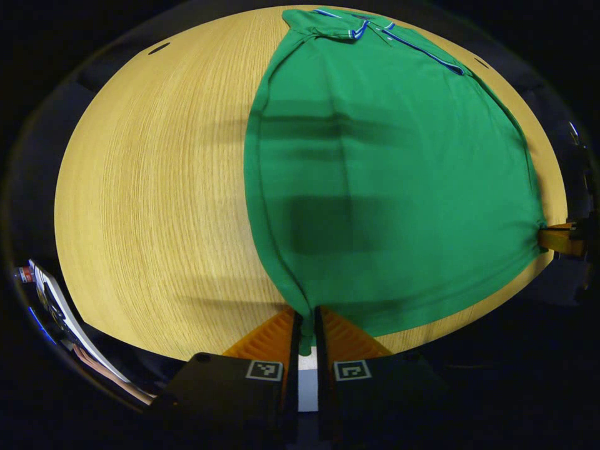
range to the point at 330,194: 13.8 centimetres.
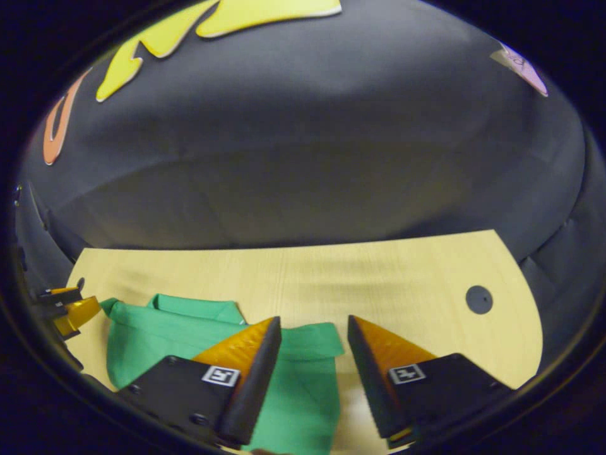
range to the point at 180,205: 25.6 centimetres.
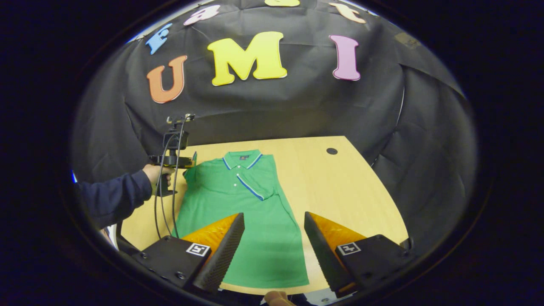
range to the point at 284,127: 68.4 centimetres.
